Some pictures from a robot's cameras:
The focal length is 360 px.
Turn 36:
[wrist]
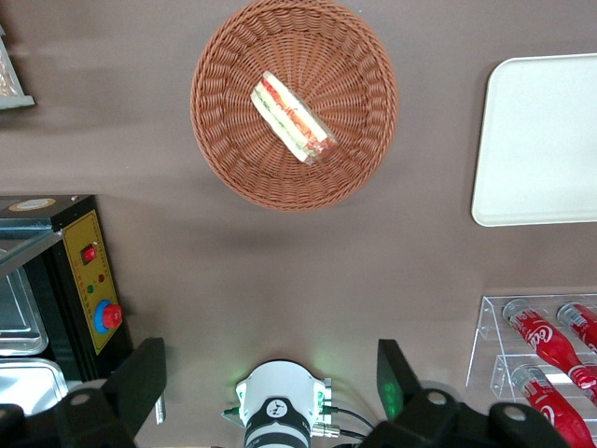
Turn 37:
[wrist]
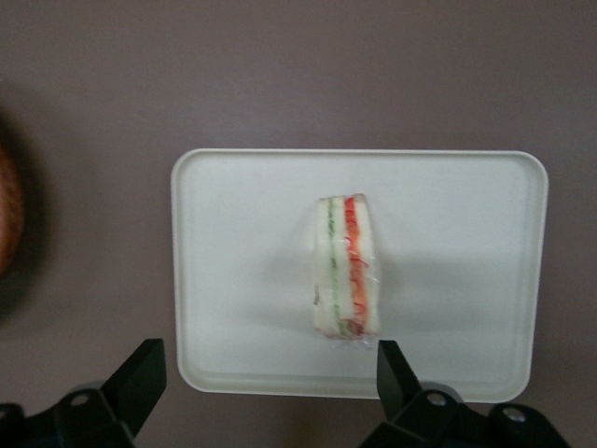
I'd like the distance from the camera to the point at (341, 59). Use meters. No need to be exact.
0.36

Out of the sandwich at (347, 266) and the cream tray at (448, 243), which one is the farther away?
cream tray

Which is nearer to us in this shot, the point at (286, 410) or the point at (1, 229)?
point at (1, 229)

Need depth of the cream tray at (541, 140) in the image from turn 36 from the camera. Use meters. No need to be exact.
0.57

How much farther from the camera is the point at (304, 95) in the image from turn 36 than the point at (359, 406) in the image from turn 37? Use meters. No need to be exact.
0.13

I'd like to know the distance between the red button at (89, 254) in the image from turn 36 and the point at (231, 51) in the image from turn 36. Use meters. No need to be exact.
0.39

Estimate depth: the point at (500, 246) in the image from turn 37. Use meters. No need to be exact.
0.37

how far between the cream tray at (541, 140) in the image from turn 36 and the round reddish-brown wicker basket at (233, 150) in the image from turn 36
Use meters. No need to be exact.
0.49

